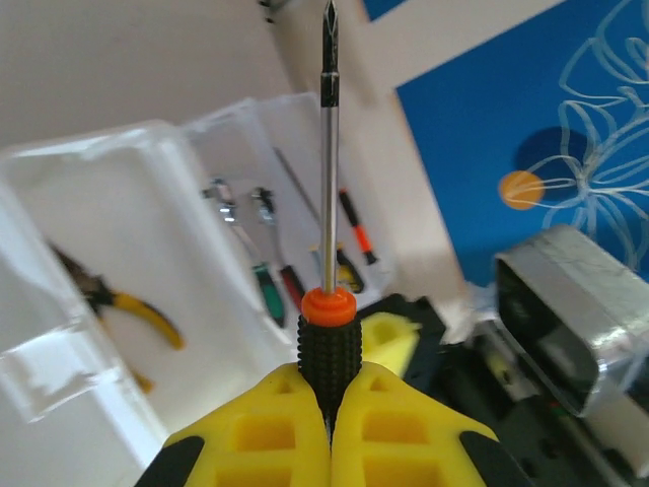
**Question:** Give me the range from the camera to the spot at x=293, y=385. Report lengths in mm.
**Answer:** Approximately 82 millimeters.

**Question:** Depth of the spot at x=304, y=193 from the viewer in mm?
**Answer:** Its depth is about 402 millimeters.

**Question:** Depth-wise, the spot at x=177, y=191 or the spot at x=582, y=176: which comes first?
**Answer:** It's the spot at x=177, y=191.

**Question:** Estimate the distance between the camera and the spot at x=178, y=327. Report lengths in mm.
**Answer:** I'd say 371 millimeters.

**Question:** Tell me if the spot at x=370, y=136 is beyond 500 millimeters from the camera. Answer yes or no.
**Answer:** Yes.

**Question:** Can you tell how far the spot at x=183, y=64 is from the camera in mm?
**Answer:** That's 464 millimeters.

